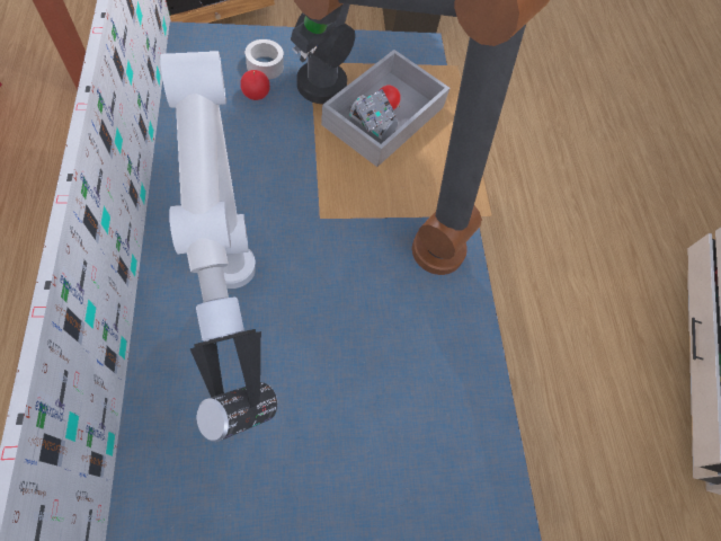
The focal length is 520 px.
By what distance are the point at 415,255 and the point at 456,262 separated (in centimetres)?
10.0

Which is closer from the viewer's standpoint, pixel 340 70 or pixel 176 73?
pixel 176 73

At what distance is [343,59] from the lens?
136.3cm

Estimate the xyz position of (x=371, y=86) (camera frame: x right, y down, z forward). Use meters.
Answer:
(0.031, -0.526, 1.490)

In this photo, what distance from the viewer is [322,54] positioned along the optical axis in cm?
130.5

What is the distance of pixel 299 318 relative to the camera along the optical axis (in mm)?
1172

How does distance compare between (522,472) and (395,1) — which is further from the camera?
(522,472)

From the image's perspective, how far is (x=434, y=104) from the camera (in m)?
1.418

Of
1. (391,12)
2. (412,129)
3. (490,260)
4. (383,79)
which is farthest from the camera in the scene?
(391,12)

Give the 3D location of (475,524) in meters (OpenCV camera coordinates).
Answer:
(0.226, 0.498, 1.024)

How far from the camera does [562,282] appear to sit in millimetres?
2155

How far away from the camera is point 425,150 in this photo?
1425 mm

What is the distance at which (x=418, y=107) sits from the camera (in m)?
1.487

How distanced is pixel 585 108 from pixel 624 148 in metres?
0.281

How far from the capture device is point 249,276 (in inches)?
46.28

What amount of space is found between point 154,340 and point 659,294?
199.7 cm

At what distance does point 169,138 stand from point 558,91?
6.750 feet
